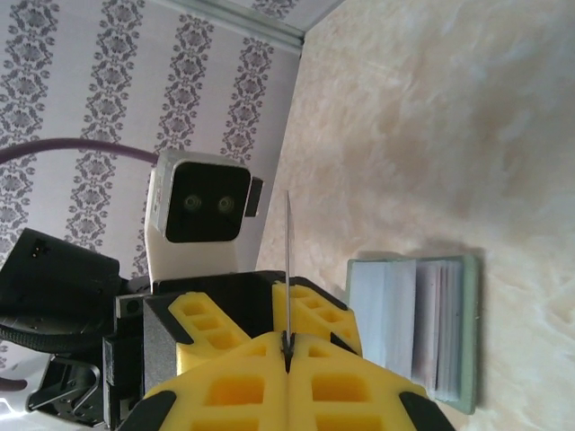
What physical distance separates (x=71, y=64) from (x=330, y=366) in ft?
2.550

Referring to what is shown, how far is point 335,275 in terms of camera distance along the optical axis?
42.6cm

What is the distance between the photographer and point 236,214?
7.36 inches

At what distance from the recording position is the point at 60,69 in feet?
2.117

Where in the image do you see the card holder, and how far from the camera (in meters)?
[422, 332], 0.260 meters

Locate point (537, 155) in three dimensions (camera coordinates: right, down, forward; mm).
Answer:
(157, -40, 220)

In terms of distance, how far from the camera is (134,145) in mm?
708

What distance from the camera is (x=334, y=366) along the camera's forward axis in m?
0.072

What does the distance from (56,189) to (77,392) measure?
548 millimetres

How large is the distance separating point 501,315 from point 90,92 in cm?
74.3

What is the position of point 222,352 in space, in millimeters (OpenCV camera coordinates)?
(-21, 43, 115)

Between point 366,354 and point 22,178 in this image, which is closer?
point 366,354

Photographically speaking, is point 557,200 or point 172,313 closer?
point 172,313

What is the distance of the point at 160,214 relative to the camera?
0.168m

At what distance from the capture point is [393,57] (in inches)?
15.33

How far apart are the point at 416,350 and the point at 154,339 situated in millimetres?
205

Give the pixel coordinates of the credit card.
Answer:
(288, 261)

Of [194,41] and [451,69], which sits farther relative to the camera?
[194,41]

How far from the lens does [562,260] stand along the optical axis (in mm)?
196
